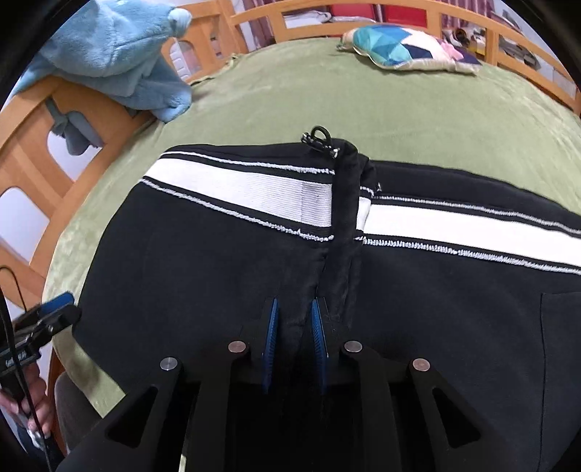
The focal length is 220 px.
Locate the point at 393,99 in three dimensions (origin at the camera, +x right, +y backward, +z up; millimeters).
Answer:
(153, -269, 231)

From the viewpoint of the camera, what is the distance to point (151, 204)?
0.611 ft

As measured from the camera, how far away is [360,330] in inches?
4.39

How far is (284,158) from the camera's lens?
5.90 inches

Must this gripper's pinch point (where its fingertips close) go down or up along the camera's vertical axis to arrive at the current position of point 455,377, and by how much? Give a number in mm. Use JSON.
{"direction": "down", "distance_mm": 37}

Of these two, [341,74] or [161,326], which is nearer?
[161,326]

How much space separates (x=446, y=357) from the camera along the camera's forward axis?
3.65 inches

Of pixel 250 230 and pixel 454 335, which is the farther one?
pixel 250 230

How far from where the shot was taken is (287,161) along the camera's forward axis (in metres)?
0.148

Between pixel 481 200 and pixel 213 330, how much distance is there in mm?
214

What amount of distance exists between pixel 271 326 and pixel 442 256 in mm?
113

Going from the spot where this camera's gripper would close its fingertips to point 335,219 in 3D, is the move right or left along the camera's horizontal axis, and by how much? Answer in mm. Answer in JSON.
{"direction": "right", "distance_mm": 23}

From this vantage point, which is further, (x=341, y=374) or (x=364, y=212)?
(x=364, y=212)

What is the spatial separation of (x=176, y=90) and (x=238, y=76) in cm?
21.6

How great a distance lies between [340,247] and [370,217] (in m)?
0.034

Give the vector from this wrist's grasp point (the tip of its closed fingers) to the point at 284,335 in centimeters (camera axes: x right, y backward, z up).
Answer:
(-0.7, 1.4, -1.1)

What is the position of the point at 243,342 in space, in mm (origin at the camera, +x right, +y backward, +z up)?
(-20, -79, -36)

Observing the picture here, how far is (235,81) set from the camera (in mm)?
500

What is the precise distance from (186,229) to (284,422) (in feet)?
0.497

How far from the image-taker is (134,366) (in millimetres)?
116

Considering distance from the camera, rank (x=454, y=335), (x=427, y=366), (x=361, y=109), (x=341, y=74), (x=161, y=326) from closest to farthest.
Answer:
1. (x=427, y=366)
2. (x=454, y=335)
3. (x=161, y=326)
4. (x=361, y=109)
5. (x=341, y=74)

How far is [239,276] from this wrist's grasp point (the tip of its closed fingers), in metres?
0.040

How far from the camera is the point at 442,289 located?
4.42 inches

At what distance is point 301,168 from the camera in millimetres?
142

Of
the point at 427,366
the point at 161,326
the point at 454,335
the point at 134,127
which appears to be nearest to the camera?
the point at 427,366

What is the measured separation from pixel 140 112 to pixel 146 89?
0.102 m

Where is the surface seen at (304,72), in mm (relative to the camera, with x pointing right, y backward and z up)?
(24, -413, 417)
